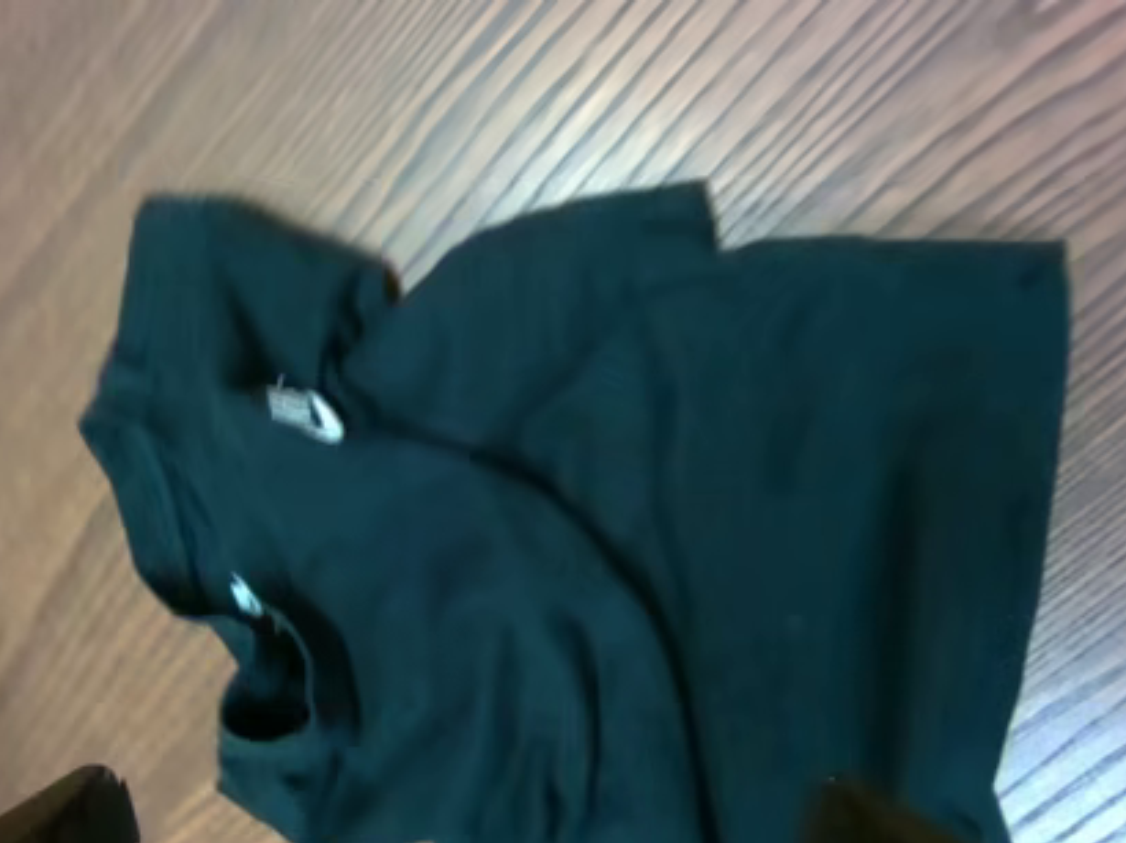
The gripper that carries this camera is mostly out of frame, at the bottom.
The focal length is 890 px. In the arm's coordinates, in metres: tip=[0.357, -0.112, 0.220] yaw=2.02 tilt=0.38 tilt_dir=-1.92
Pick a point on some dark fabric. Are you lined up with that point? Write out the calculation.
Dark fabric: pixel (644, 567)
Going straight down, the gripper lands at: (641, 492)
Error right in the picture ≈ 0.002 m
Error up in the picture ≈ -0.026 m
Picture right, in the arm's axes = (cos(yaw), sin(yaw)) = (cos(2.02), sin(2.02)) = (-0.434, 0.901)
Picture up, in the arm's axes = (-sin(yaw), cos(yaw)) = (-0.901, -0.434)
Move = error right × picture right + error up × picture up = 0.002 × (-0.434, 0.901) + (-0.026) × (-0.901, -0.434) = (0.023, 0.013) m
New position = tip + move = (0.357, -0.112) + (0.023, 0.013) = (0.380, -0.099) m
Distance to move = √(0.023² + 0.013²) = 0.026 m
Lined up (within 0.02 m)? 0.026 ≥ 0.02, so no
